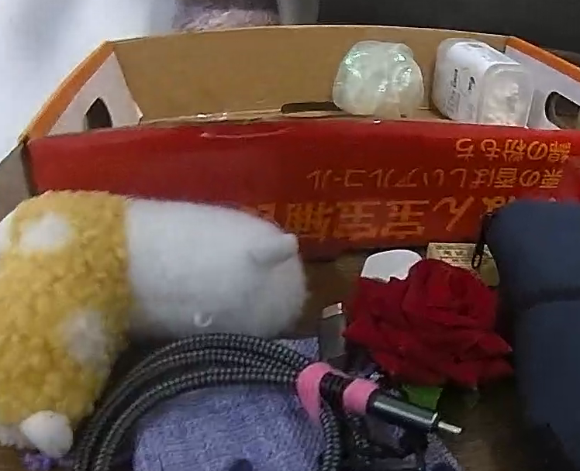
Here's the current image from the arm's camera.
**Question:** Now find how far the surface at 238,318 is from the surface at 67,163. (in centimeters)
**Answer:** The Euclidean distance from the surface at 67,163 to the surface at 238,318 measures 9.5 centimetres.

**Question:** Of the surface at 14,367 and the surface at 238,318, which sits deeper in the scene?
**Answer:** Of the surface at 14,367 and the surface at 238,318, the camera is farther from the surface at 238,318.

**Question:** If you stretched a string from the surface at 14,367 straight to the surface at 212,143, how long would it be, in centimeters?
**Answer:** As the crow flies, the surface at 14,367 to the surface at 212,143 is 11.4 centimetres.

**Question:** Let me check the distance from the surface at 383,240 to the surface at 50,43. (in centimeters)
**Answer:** Going straight from the surface at 383,240 to the surface at 50,43 covers 51.9 centimetres.

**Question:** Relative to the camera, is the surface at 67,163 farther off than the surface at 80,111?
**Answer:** No.

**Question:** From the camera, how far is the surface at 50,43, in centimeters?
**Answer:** Looking through the camera, the surface at 50,43 is about 60.1 centimetres away.

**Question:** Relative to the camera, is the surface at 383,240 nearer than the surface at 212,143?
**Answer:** No.

